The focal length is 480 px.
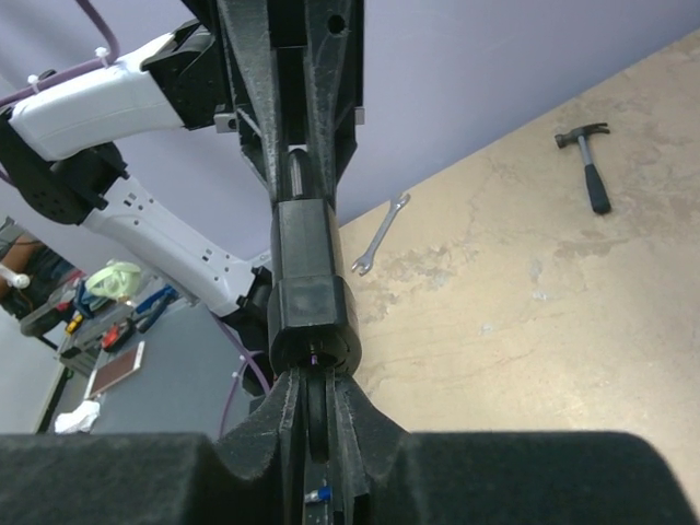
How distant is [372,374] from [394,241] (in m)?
0.235

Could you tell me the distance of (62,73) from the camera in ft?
1.251

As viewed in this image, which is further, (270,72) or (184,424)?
(184,424)

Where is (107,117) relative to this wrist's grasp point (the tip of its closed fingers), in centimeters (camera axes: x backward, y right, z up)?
(-23.8, -19.1, 15.8)

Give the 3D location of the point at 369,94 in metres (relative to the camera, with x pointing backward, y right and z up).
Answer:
(-0.742, 0.029, 0.261)

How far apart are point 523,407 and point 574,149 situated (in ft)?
1.257

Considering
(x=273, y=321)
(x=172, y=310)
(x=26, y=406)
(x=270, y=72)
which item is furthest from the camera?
(x=26, y=406)

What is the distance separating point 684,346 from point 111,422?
857 mm

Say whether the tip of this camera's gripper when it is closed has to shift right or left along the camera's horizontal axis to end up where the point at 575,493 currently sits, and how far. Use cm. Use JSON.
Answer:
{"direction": "right", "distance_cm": 2.5}

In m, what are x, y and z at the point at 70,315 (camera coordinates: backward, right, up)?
(-1.567, -0.958, -0.182)

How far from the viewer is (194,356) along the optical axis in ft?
2.712

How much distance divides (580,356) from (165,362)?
0.696m

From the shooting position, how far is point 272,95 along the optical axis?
189 millimetres

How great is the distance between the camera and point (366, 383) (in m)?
0.593

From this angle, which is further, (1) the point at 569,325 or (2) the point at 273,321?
(1) the point at 569,325

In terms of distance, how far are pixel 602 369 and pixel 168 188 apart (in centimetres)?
72.0

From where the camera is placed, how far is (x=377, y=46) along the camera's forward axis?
2.292 feet

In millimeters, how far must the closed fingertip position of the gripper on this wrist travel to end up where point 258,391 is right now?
559

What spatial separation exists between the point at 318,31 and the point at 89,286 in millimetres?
964

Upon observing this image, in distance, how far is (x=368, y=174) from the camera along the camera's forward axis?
0.830m

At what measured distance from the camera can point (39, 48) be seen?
2.209 feet

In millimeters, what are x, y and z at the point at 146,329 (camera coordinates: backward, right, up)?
(-983, -434, -143)

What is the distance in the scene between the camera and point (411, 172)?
0.830 metres

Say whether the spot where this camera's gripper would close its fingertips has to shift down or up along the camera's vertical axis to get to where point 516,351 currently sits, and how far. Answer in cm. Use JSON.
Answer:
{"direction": "down", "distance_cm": 5.7}

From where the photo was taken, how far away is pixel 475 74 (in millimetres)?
736

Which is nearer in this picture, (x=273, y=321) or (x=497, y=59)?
(x=273, y=321)

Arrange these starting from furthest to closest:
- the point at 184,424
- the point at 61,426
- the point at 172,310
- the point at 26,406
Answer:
the point at 26,406
the point at 172,310
the point at 61,426
the point at 184,424
